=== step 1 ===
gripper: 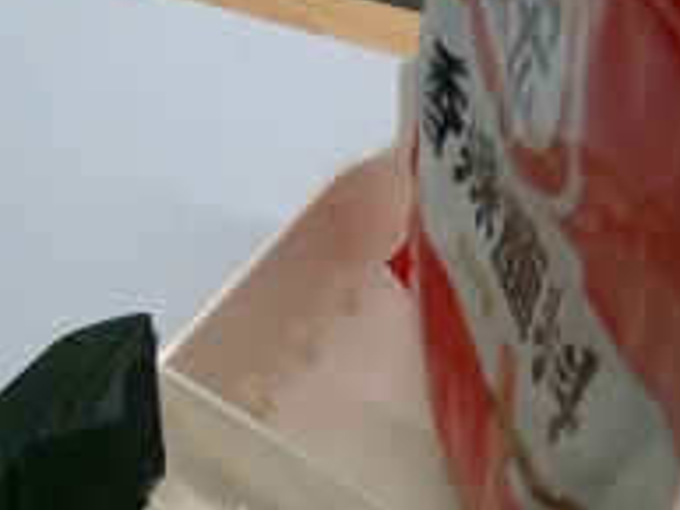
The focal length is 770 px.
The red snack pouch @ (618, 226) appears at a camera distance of 111 mm.
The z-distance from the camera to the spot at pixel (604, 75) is 108 mm.
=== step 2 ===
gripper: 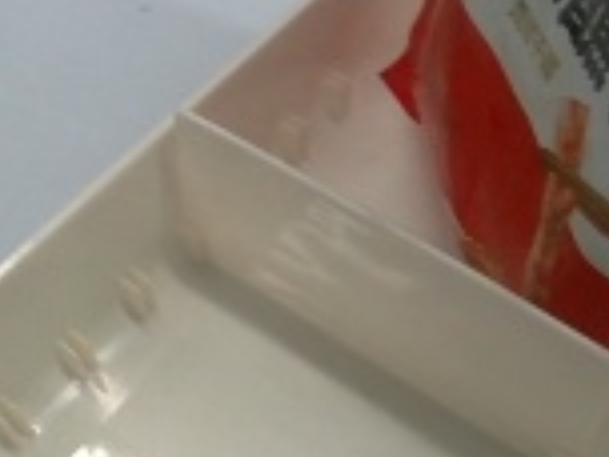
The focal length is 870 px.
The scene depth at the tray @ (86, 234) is 226 mm.
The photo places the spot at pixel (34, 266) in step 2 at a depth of 215 mm.
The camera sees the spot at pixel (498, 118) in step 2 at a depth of 225 mm.
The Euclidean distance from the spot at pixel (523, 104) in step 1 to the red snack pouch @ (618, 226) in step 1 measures 35 mm.
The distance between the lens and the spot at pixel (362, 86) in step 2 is 305 mm.
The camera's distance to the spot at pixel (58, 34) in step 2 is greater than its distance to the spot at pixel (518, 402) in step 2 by 130 mm.
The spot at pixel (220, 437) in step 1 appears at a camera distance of 213 mm.
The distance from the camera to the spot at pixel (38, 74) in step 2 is 328 mm.
